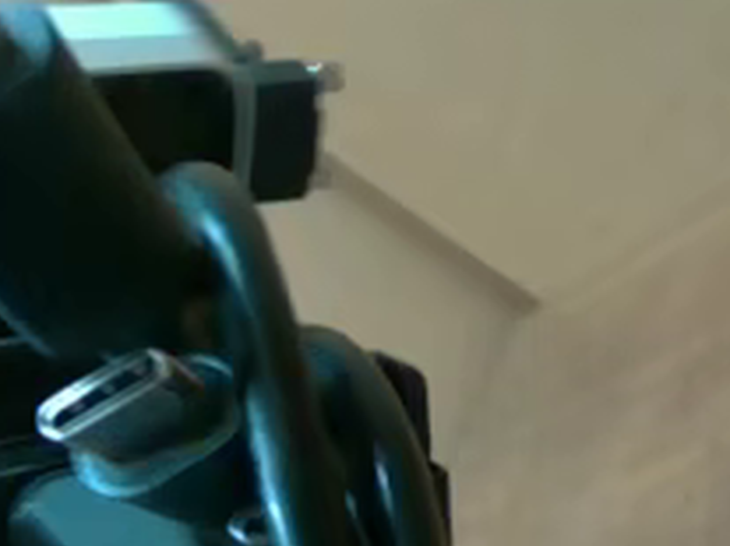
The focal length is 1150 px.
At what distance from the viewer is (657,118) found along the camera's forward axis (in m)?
0.845

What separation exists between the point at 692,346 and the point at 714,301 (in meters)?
0.037

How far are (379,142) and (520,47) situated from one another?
0.231m

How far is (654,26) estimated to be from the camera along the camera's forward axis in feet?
2.547

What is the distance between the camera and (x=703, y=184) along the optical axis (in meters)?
0.878

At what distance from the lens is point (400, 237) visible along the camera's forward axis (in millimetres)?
1175

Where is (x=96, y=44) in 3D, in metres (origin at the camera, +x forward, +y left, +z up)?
(0.159, 0.036, 0.031)

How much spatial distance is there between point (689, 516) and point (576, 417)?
0.817 ft

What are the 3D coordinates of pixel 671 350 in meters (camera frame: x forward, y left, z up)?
(0.788, -0.215, -0.054)

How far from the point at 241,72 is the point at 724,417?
0.562 metres

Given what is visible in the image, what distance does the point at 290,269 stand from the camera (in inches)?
44.28

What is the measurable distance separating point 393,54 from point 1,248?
33.72 inches

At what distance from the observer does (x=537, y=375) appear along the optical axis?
1.025 meters

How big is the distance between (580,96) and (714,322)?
0.216 m

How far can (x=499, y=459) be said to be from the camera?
0.989m

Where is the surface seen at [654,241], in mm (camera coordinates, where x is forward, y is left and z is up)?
(955, -246, 27)

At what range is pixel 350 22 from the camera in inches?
36.94

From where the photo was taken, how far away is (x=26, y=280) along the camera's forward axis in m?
0.110
